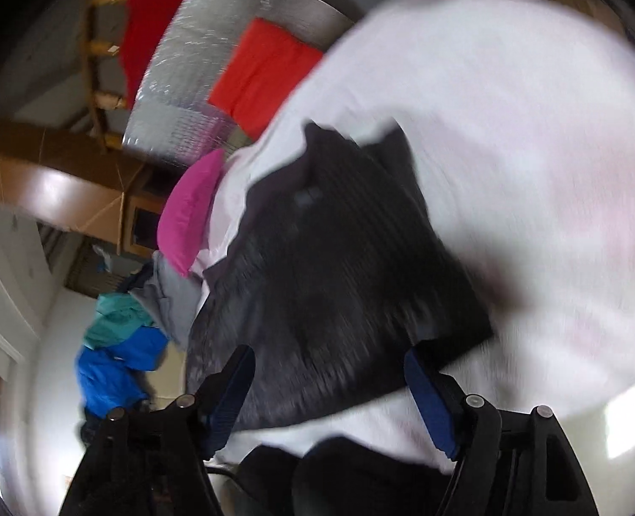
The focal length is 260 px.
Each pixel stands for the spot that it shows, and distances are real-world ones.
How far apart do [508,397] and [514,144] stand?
17.5 centimetres

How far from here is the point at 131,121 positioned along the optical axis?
85.1cm

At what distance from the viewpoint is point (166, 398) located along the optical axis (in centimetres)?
73.7

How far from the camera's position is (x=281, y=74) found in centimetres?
71.2

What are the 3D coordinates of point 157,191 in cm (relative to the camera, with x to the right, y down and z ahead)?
(-78.0, -34.0, 107.2)

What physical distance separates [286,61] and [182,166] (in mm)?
749

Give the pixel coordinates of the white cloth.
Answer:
(534,149)

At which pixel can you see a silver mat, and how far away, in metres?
(195, 73), 0.796 metres

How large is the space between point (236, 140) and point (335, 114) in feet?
2.978

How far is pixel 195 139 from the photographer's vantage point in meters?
1.048

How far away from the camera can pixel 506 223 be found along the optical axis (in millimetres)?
136

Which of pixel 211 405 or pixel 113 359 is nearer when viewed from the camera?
pixel 211 405

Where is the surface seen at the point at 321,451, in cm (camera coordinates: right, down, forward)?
(0.2, 19.3, 20.9)

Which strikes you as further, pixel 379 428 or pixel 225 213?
pixel 225 213

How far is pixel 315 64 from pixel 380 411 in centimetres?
89.7

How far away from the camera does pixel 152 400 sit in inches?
28.02

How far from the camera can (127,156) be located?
104.3cm

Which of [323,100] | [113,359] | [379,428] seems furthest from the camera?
[113,359]

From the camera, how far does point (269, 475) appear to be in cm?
25.1
